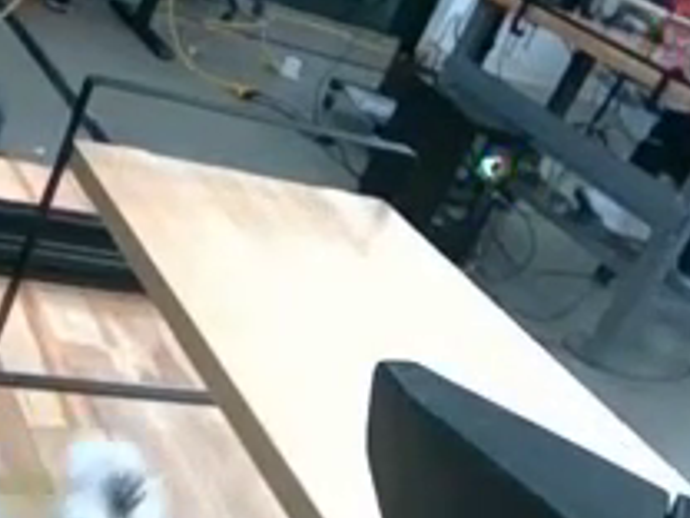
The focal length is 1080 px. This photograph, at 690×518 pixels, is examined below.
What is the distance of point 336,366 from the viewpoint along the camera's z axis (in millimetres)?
423

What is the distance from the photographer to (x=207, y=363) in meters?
0.387

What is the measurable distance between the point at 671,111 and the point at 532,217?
0.572 m

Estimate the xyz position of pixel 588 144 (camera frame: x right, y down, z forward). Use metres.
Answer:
(0.690, -0.341, 3.430)

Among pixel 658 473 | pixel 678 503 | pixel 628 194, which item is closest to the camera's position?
pixel 678 503

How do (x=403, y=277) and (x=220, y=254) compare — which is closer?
(x=220, y=254)

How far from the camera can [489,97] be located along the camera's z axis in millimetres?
3645

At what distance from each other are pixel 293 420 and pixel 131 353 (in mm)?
296

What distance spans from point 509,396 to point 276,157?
3.221 metres

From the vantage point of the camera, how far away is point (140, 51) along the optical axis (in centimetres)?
411.4

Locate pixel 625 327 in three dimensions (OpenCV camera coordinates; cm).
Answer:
(76.5, 19.0, 334.0)

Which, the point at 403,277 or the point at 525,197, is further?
the point at 525,197

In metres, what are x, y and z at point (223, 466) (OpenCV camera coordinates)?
(-0.067, 0.112, 0.590)

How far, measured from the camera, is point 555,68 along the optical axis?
3.862 metres

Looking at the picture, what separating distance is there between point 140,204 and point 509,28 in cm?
350.4

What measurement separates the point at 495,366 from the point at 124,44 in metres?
3.791

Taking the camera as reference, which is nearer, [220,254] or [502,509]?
[502,509]

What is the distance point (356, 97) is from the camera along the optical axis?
4375 mm

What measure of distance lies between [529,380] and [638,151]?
3149 mm

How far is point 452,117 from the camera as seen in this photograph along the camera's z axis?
3.559 metres

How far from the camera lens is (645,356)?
3.403 metres

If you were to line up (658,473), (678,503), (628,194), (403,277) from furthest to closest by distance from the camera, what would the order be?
(628,194)
(403,277)
(658,473)
(678,503)

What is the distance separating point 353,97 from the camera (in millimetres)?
4385
